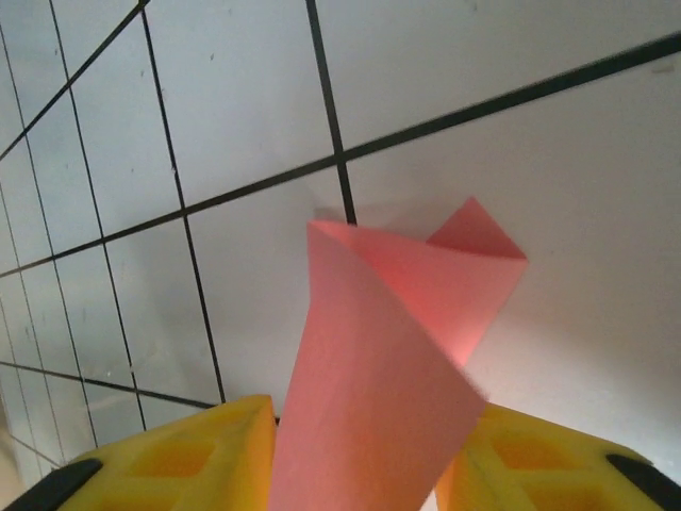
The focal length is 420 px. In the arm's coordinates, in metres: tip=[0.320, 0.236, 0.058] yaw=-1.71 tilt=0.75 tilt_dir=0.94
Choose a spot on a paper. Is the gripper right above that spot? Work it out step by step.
Paper: at (396, 293)
Going straight down, the gripper lands at: (438, 359)
Offset right in the image ≈ -0.010 m
Offset up in the image ≈ 0.020 m
Image right, in the arm's axes = (cos(yaw), sin(yaw)) = (cos(-1.71), sin(-1.71)) = (-0.139, -0.990)
Image up, in the arm's axes = (-sin(yaw), cos(yaw)) = (0.990, -0.139)
Move = offset right × image right + offset up × image up = -0.010 × (-0.139, -0.990) + 0.020 × (0.990, -0.139) = (0.021, 0.007) m
Goal = tip + move = (0.320, 0.236) + (0.021, 0.007) = (0.341, 0.243) m
Length of the move = √(0.021² + 0.007²) = 0.022 m
Lined up (within 0.02 m)? 0.022 ≥ 0.02, so no
